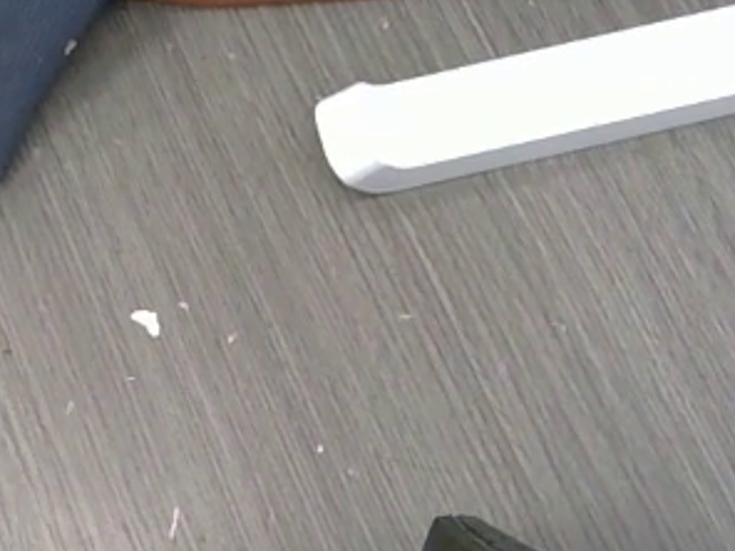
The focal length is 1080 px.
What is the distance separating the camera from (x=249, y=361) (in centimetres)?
34.2

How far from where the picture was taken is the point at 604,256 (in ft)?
1.219

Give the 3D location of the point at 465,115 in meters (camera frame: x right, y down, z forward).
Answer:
(0.028, -0.049, 0.357)

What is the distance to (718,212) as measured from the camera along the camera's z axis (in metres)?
0.383

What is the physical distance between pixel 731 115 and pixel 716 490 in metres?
0.125

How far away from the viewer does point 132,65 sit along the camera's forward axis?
367 mm

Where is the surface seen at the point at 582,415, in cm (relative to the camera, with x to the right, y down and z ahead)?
(6.5, 4.4, 35.4)

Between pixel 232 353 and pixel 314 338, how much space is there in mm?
26

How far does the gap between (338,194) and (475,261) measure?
4.9 cm

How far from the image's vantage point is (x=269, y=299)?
0.349 metres

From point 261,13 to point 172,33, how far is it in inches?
1.23

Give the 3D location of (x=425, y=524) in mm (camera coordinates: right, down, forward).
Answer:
(17, 76, 334)

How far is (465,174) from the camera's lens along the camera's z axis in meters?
0.373

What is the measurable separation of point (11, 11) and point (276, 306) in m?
0.122

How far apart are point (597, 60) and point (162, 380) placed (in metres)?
0.170

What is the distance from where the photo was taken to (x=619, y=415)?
1.167 feet

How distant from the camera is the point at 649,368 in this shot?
0.362m

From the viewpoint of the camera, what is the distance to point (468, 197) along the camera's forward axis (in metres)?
0.371
